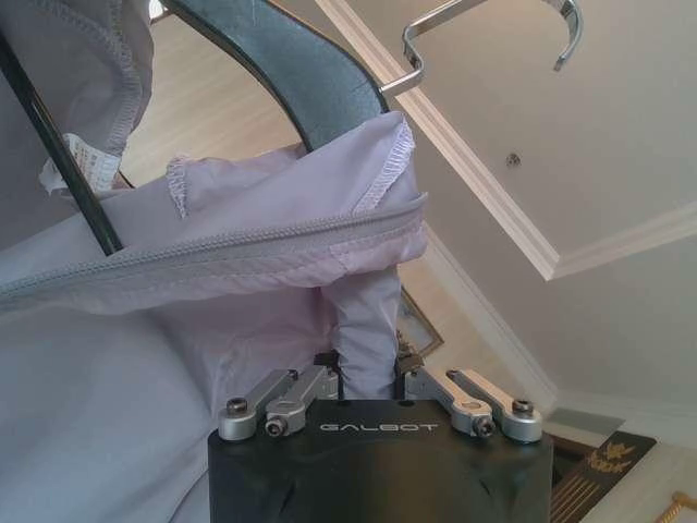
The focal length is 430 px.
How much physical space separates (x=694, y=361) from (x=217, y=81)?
407.2 cm

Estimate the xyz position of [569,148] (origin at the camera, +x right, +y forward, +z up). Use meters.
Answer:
(1.143, 2.143, 0.588)

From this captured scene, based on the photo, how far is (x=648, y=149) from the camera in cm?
180.5

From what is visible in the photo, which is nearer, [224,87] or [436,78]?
[436,78]

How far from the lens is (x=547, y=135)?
220.2 cm

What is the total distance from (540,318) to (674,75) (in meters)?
1.91

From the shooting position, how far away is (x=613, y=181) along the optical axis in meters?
2.04

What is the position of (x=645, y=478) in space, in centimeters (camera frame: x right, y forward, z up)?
(156.0, 218.3, -110.6)

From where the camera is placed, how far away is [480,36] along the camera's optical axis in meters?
2.17

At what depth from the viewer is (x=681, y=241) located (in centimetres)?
178.6

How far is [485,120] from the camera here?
2530mm

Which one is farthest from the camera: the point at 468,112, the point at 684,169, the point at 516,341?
the point at 516,341

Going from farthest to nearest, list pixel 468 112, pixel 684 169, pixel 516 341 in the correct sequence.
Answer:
pixel 516 341
pixel 468 112
pixel 684 169

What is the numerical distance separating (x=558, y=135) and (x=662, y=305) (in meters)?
0.98

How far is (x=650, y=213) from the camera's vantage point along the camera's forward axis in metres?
1.98

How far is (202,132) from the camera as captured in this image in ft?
12.48

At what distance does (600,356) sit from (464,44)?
212.5 cm

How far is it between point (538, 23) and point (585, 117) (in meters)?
0.47

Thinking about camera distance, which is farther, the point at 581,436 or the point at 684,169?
the point at 581,436

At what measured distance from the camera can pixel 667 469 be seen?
7.043 feet

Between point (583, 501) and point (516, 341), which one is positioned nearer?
point (583, 501)

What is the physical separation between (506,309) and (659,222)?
5.349 feet

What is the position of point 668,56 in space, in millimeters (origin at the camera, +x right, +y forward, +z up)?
(1184, 1541, 761)
